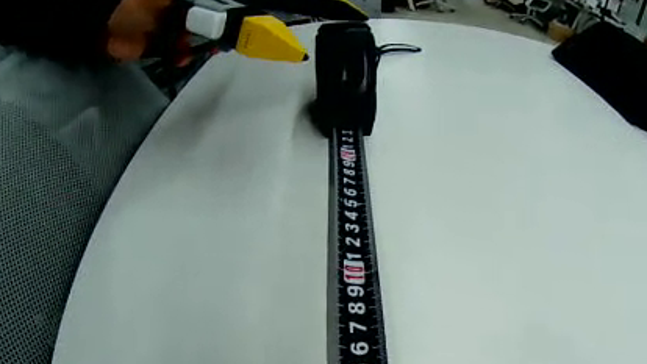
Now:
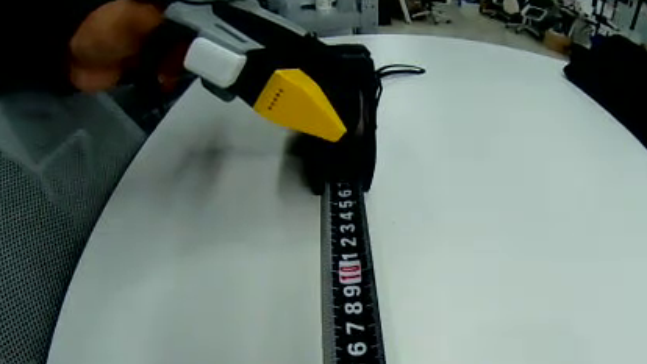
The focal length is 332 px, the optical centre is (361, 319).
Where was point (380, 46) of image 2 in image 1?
[382, 27]
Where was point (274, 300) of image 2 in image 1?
[287, 224]
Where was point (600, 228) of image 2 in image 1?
[575, 181]
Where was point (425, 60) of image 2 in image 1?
[423, 40]
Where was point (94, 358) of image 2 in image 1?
[121, 281]
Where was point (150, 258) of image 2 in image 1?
[177, 199]
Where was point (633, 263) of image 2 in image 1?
[606, 211]
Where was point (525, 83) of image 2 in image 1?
[516, 64]
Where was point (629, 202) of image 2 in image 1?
[606, 164]
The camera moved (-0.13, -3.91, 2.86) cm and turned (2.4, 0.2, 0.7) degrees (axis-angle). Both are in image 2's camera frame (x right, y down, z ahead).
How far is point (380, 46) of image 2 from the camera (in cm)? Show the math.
In image 1: (382, 27)
Lens distortion: too large to triangulate
Estimated depth ≈ 36.3 cm
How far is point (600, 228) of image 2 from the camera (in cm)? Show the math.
In image 1: (575, 181)
Lens distortion: too large to triangulate
Estimated depth ≈ 18.6 cm
